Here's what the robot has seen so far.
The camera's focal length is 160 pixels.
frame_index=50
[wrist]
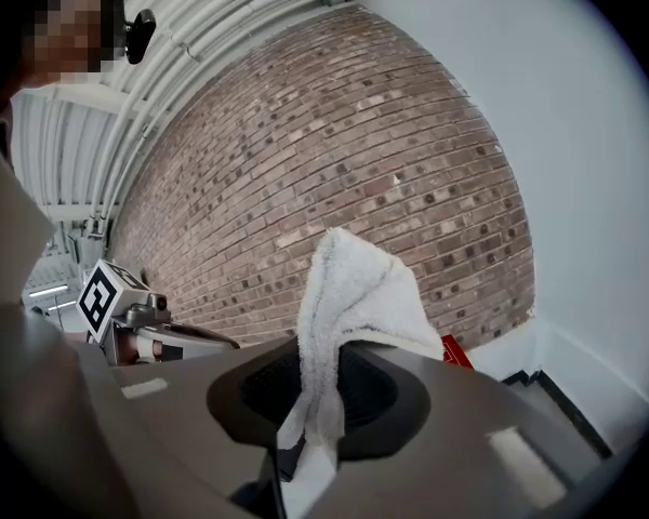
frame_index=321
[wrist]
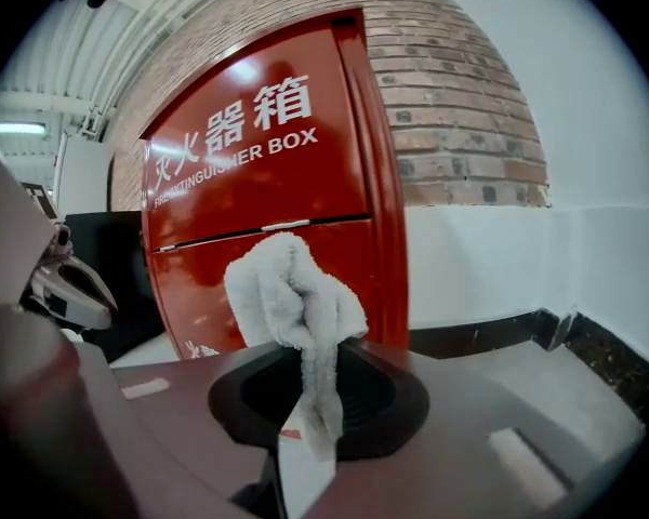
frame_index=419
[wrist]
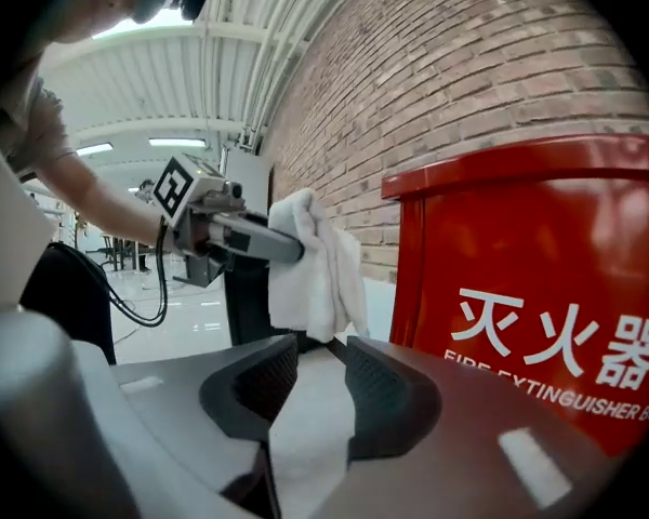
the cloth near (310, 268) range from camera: 18.3 centimeters
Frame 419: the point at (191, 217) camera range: 14.0 centimeters
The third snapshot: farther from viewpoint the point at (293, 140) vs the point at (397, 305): the point at (293, 140)
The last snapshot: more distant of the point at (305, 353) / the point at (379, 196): the point at (305, 353)
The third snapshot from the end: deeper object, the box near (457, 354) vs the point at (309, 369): the box near (457, 354)
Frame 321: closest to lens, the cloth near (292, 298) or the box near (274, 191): the cloth
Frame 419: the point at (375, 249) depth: 51.9 centimeters
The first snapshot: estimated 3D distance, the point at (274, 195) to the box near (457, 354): 91.3 centimeters
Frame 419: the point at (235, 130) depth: 242.4 centimeters
